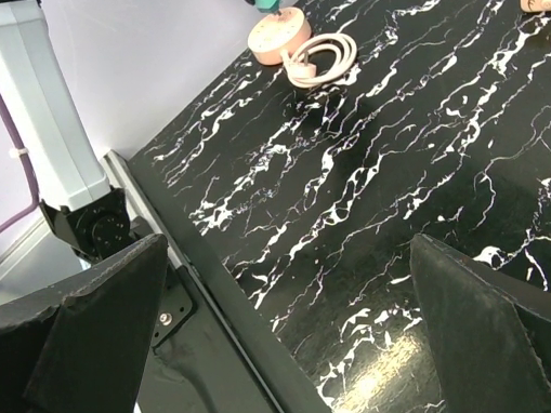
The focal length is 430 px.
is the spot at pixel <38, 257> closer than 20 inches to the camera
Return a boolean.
false

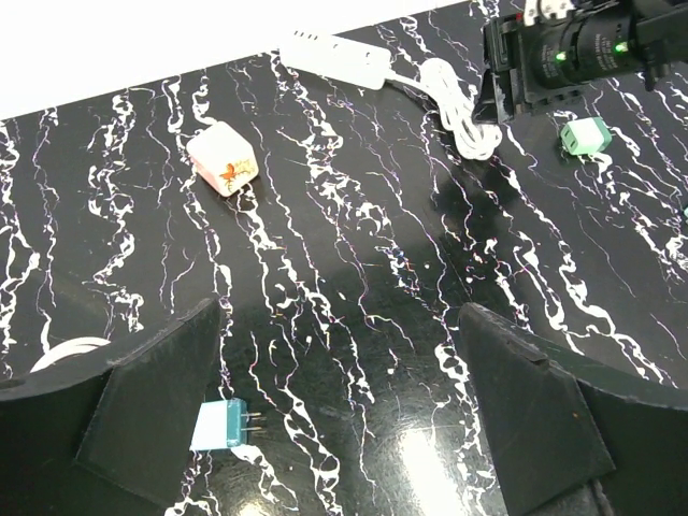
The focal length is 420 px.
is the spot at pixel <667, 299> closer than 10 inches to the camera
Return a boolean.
false

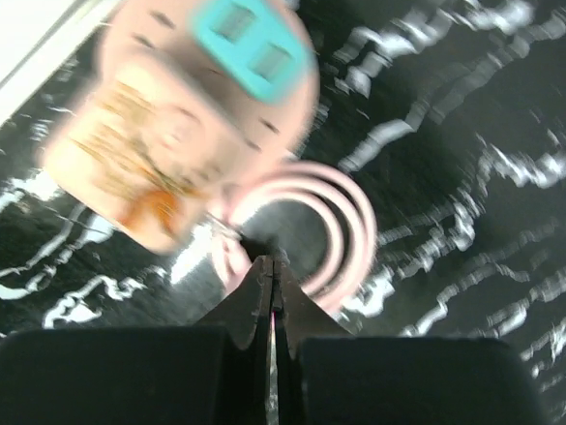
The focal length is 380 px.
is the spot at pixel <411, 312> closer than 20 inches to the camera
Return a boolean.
true

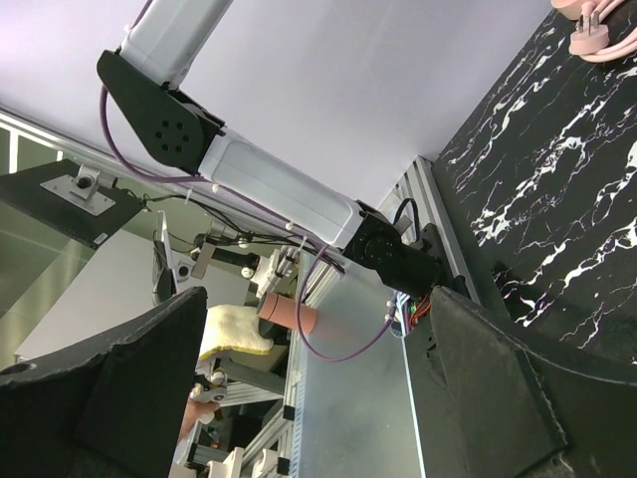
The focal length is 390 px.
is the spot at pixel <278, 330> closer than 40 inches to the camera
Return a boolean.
false

